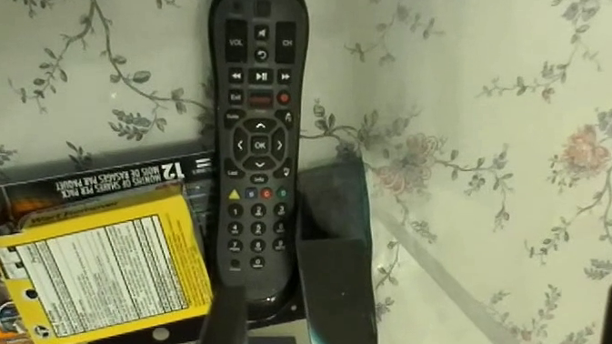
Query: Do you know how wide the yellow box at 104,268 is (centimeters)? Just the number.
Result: 11.0
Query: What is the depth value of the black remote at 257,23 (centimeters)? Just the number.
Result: 34.0
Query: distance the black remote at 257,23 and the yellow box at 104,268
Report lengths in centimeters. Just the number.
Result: 16.0
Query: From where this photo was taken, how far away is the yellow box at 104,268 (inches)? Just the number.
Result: 14.8
